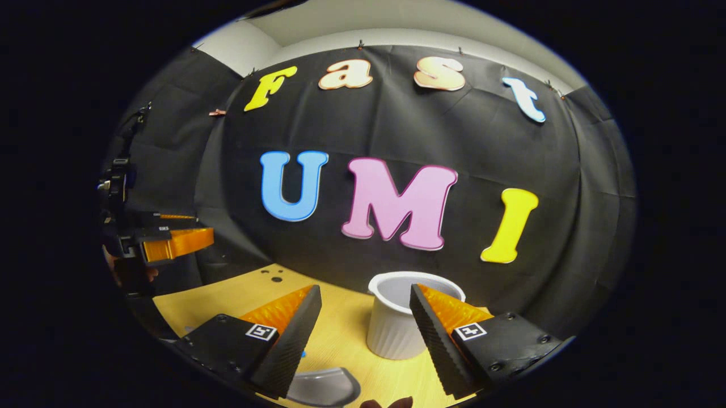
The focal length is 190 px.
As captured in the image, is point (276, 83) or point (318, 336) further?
point (276, 83)

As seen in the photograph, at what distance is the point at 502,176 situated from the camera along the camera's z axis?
43.9cm

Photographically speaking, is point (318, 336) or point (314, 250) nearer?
point (318, 336)

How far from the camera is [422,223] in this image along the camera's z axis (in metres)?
0.539

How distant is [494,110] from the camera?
15.54 inches

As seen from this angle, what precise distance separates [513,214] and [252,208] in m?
1.033

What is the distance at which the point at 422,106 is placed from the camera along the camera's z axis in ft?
1.543

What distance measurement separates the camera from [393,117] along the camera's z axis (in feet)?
1.647

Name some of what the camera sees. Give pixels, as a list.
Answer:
- white garbage bin [400,326]
- grey dustpan [323,388]

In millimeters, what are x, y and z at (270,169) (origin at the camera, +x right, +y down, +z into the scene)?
(-371, -175, 640)

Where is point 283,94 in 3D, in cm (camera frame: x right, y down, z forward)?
(-34.7, -55.8, 58.1)

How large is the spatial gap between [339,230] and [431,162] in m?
0.400

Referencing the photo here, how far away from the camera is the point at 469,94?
0.409 metres

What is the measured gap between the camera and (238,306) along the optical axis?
43.2 cm

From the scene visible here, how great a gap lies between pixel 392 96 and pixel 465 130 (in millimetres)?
269

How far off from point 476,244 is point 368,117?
0.589 metres

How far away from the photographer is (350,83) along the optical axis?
0.514m
